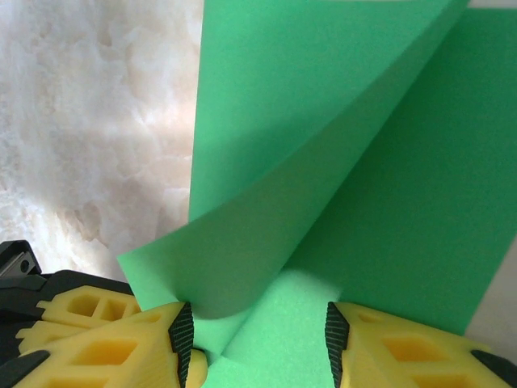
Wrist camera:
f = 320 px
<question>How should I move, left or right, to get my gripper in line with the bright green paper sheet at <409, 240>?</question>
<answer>right</answer>
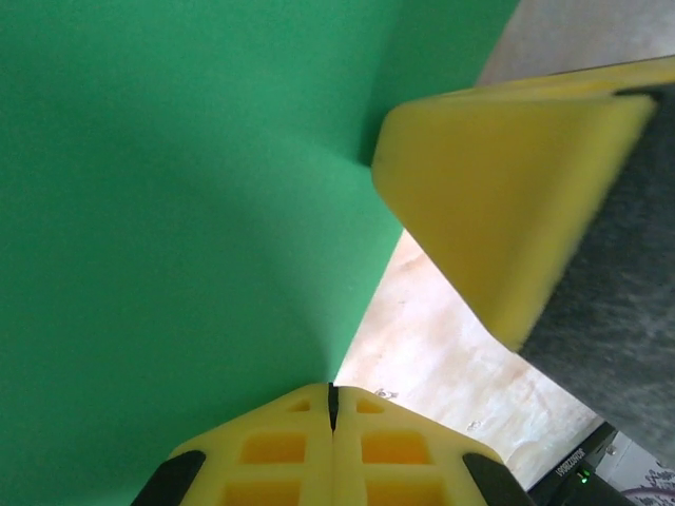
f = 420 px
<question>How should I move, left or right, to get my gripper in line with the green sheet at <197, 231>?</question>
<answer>left</answer>
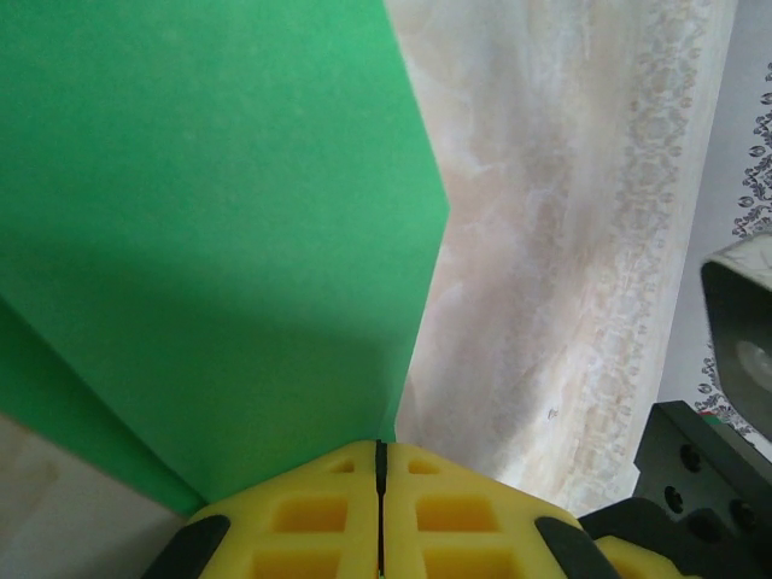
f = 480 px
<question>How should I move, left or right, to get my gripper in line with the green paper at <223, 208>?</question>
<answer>left</answer>
